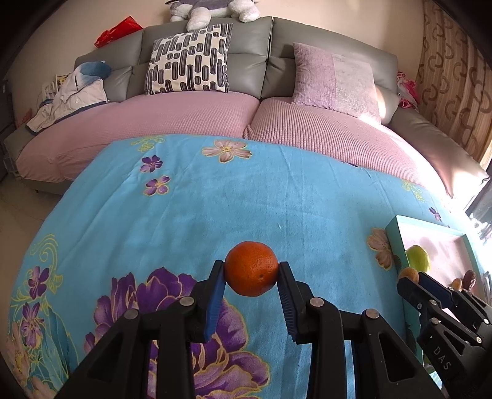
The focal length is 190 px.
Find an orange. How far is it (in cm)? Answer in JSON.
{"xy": [251, 263], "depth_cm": 10.3}
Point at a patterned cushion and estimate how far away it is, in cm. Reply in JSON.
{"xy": [335, 82], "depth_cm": 55.2}
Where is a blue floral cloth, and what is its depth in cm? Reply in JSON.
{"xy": [142, 226], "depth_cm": 20.4}
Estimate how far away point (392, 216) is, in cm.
26.0
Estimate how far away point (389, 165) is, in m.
0.395
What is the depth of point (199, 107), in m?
0.502
